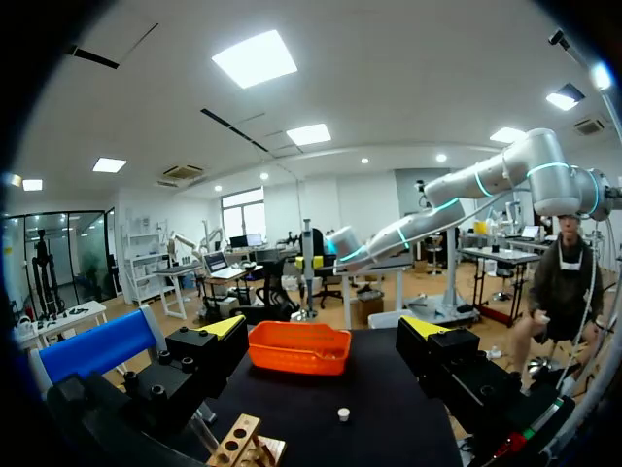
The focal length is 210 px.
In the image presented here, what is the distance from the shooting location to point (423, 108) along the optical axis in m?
2.108

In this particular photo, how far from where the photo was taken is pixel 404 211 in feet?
16.666

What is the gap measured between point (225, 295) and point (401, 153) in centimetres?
421.4

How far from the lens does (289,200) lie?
554.0 cm

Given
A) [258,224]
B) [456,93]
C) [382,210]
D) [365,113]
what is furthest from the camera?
[258,224]

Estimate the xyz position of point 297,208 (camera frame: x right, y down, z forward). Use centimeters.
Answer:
(-63.5, -93.4, 551.6)

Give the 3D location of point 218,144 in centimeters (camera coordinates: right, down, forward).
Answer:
(-161.5, -154.6, 267.3)

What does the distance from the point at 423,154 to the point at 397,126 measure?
57.21 inches

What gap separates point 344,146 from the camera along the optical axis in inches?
140.75

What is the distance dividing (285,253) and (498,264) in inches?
147.16

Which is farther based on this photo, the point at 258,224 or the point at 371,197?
the point at 258,224

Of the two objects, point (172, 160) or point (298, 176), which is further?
point (298, 176)

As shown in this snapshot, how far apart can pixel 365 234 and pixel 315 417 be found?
200.30 inches

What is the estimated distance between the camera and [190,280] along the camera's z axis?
13.842 ft

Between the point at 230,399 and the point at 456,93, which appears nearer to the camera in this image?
the point at 230,399

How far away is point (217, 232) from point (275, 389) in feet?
11.029

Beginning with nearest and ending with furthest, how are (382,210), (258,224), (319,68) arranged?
(319,68) → (382,210) → (258,224)

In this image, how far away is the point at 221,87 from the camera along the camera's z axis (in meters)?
1.405

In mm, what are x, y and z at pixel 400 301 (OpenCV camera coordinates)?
(774, 563, 1855)

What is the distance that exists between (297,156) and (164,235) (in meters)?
3.632

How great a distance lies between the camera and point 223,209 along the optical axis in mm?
5823

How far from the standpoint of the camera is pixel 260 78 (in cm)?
139.7

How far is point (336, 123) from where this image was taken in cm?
264.5
